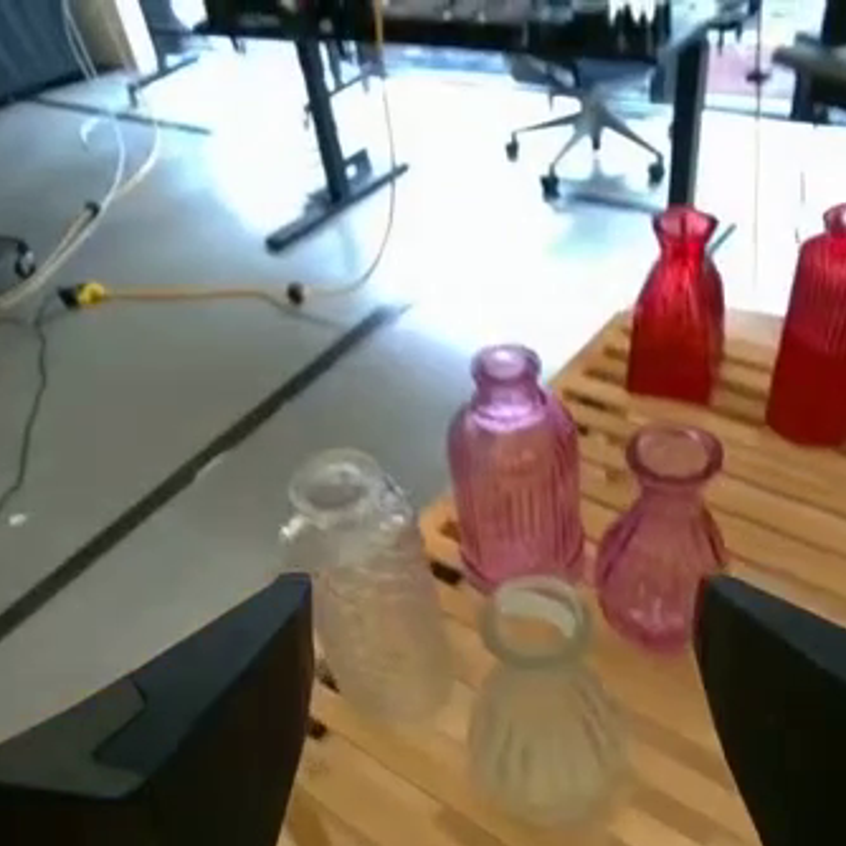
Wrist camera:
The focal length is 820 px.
The straight-line distance between the gripper tips and the red vase seen at column 677, row 345 is 41.9 cm.
Moving straight along its axis, the tool tip reaches the level of the ribbed pink vase seen at column 512, row 434 after 24.5 cm.
With the gripper as reference, the ribbed pink vase seen at column 512, row 434 sits to the right.
